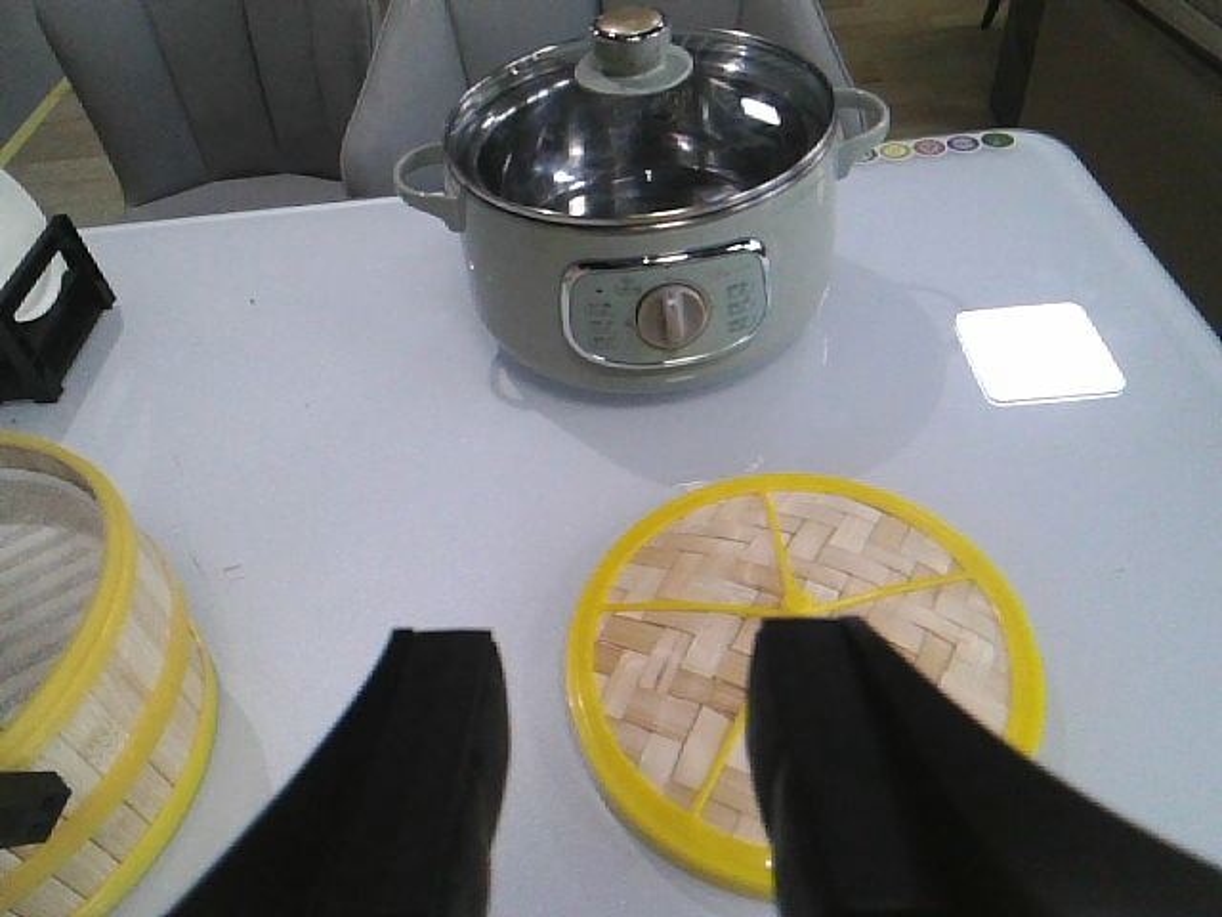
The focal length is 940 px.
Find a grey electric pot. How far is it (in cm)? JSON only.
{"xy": [625, 253], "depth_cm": 50.9}
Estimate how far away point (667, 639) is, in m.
0.447
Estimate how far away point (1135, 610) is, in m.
0.472
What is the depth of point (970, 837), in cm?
7.1
